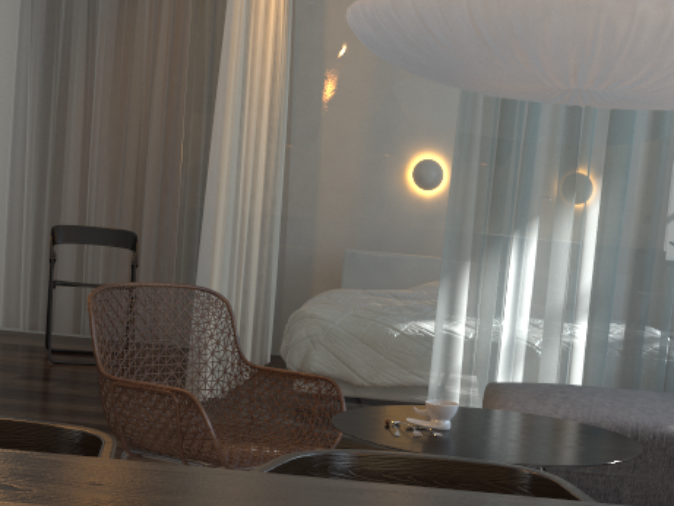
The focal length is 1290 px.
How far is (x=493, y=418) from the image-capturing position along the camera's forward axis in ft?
12.1

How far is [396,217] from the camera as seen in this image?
5293 mm

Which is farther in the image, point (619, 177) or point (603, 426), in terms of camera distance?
point (619, 177)

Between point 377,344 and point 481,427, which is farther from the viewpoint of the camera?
point 377,344

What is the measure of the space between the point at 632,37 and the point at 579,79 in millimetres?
308

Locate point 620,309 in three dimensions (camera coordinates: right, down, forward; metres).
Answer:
(1.16, 0.23, 5.21)

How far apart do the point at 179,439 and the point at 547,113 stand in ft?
6.98

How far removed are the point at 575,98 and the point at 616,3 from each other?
912mm

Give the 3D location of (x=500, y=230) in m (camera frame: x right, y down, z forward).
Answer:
(0.67, -0.09, 5.25)

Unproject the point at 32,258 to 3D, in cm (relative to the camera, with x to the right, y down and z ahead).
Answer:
(-191, 5, 846)

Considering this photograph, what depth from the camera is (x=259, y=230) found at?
5.35 m

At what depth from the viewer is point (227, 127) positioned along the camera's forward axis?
535 cm

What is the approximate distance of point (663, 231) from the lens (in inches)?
204

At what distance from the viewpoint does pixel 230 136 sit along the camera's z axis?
17.6ft

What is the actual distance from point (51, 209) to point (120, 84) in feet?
2.97

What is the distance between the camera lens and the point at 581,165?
5.21m

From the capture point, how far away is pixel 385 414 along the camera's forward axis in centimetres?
363

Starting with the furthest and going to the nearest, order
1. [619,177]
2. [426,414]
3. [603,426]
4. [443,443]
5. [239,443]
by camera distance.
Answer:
[619,177], [239,443], [603,426], [426,414], [443,443]

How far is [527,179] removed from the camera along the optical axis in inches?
206

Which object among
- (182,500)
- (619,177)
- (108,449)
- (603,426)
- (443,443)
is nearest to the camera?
(182,500)

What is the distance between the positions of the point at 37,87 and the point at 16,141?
36cm

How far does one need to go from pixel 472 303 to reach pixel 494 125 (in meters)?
0.72

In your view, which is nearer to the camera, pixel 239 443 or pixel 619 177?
pixel 239 443
